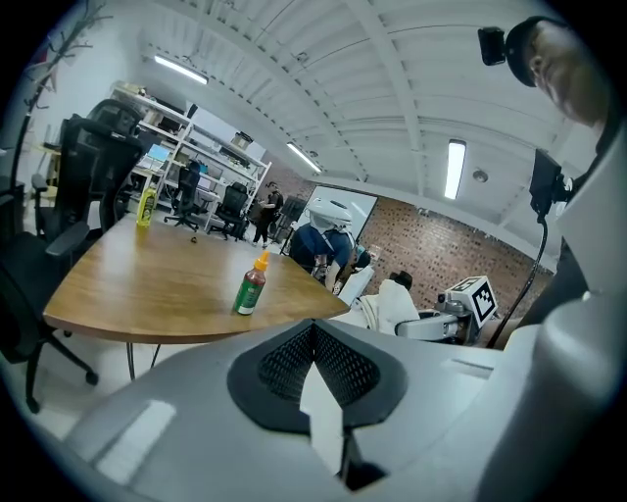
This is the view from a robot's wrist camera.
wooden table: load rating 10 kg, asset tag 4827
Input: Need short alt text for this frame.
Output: Wrist camera view of an office workspace
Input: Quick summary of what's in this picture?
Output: A fisheye view past a gripper shows a wooden table with two bottles on it, in an office with black chairs, shelves, people and a brick wall.
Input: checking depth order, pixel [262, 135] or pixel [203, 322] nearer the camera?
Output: pixel [203, 322]
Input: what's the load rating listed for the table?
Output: 10 kg
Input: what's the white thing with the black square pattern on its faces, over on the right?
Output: It's a cube with fiducial markers on it, used for tracking.
